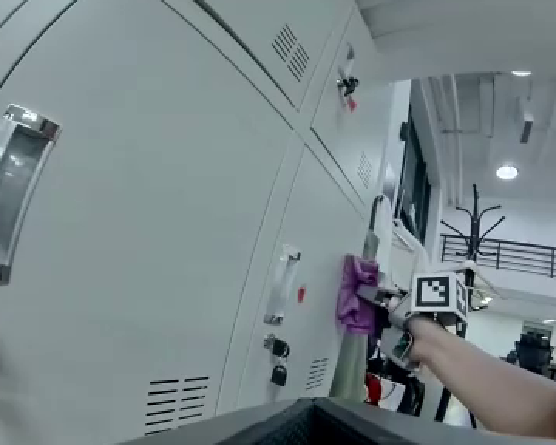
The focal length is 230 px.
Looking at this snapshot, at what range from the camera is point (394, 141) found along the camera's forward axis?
213.8 centimetres

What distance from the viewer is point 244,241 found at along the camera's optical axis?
26.0 cm

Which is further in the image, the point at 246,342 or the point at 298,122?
the point at 298,122

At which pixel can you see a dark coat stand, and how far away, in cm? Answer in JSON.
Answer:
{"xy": [476, 220], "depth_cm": 109.4}

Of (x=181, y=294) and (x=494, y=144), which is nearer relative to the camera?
(x=181, y=294)

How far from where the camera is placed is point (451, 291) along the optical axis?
27.7cm

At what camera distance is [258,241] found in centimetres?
27.6

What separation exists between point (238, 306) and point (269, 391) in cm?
15.5

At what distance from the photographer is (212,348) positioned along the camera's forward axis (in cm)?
21.9

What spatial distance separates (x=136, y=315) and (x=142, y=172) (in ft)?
0.375

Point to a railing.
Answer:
(528, 258)

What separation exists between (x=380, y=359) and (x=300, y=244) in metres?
1.975

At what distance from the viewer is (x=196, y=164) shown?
0.219 meters

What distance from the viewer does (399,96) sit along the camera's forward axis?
2305mm

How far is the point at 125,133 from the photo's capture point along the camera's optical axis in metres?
0.171

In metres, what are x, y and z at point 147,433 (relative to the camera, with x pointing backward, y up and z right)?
(-0.151, -0.186, -0.134)

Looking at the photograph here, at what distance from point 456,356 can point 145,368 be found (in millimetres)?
385

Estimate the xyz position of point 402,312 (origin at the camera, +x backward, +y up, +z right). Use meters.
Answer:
(-0.307, -0.133, 0.192)

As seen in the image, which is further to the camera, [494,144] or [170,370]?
[494,144]
